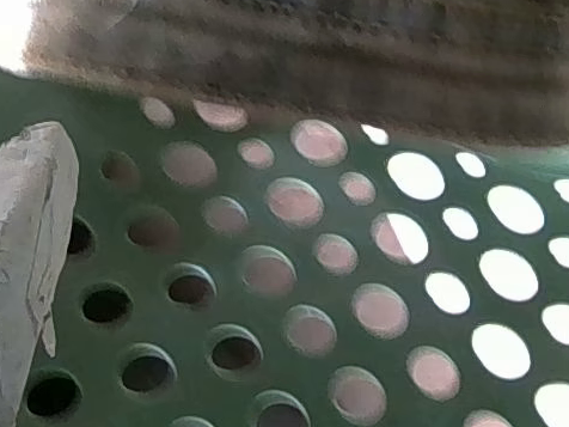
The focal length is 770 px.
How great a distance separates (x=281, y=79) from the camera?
13.2 cm

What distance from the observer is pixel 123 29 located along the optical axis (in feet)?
0.432

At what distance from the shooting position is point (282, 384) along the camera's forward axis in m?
0.192

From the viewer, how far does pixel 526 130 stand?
14.2 cm

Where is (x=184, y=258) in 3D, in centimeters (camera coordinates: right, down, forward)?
(-2.7, 1.2, 21.0)

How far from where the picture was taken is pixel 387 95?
0.441ft

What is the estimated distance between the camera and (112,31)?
0.132 meters

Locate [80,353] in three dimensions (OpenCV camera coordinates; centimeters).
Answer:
(-4.6, 3.1, 17.8)

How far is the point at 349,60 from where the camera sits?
131mm

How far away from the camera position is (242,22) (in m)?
0.128

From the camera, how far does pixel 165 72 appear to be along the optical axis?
0.133 metres
